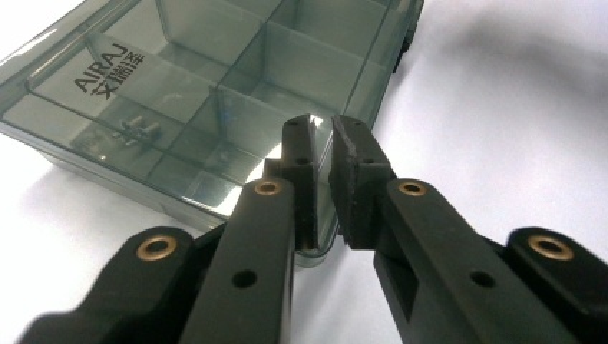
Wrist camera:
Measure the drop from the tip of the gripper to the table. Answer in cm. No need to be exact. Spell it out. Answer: Five centimetres
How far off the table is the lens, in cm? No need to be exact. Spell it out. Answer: Fourteen centimetres
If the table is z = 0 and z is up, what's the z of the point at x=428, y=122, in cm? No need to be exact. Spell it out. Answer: Zero centimetres
